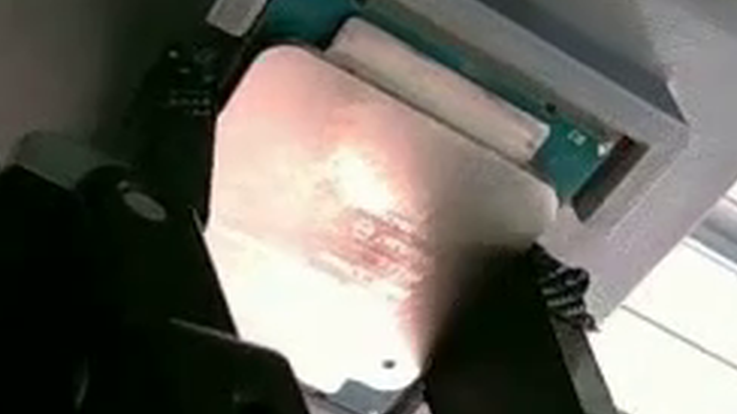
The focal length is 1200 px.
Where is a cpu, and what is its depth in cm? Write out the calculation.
Location: (366, 200)
Edges: (217, 122), (450, 304)
Span in pixels = sqrt((450 - 217)^2 + (304 - 122)^2) = 296 px
Real span: about 3.8 cm
Depth = focal length * real span / span in pixels = 1200 * 3.8 / 296 = 15.4 cm
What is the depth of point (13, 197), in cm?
11.0
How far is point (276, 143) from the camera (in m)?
0.142
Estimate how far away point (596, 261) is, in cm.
16.8
